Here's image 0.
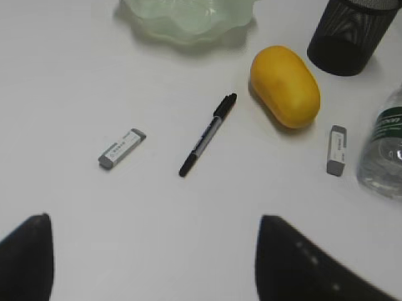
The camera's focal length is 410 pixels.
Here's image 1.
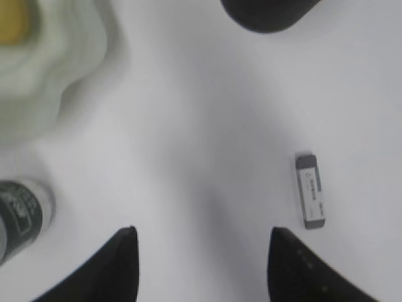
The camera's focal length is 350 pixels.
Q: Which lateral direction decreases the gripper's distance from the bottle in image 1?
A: left
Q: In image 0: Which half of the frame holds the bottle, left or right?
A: right
